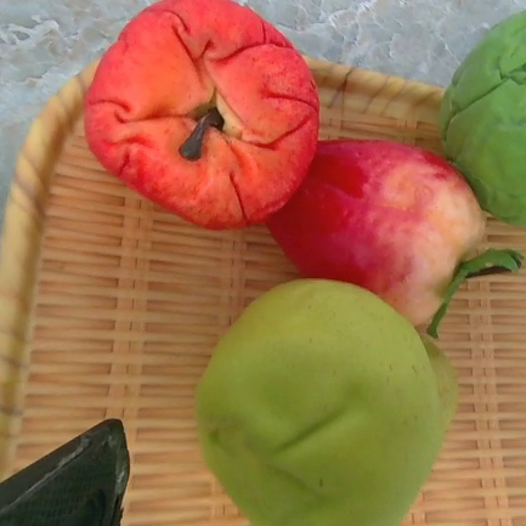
To separate the red apple seen at (207, 106) from the green pear seen at (322, 422) by inserting the gripper between them, on which side of the red apple seen at (207, 106) does it enter in the image, right or left? -> Right.
After a horizontal flip of the image, would the green pear seen at (322, 422) sit on the left side of the red apple seen at (207, 106)? -> Yes.
If the image is covered over from the top downward, is the green pear seen at (322, 422) hidden before the red apple seen at (207, 106)? -> No.
